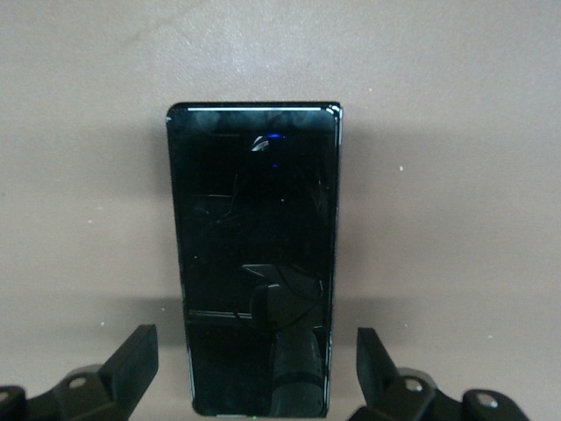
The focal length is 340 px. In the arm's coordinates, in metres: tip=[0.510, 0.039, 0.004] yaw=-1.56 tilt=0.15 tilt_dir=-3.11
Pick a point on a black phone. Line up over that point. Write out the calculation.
Black phone: pixel (255, 246)
Going straight down, the gripper lands at: (260, 335)
Offset right in the image ≈ -0.001 m
Offset up in the image ≈ 0.046 m
Image right, in the arm's axes = (cos(yaw), sin(yaw)) = (cos(-1.56), sin(-1.56)) = (0.011, -1.000)
Image up, in the arm's axes = (-sin(yaw), cos(yaw)) = (1.000, 0.011)
Move = offset right × image right + offset up × image up = -0.001 × (0.011, -1.000) + 0.046 × (1.000, 0.011) = (0.046, 0.002) m
Goal = tip + move = (0.510, 0.039) + (0.046, 0.002) = (0.556, 0.041) m
Length of the move = √(0.046² + 0.002²) = 0.046 m
Lined up to begin with (within 0.02 m)? 0.046 ≥ 0.02, so no
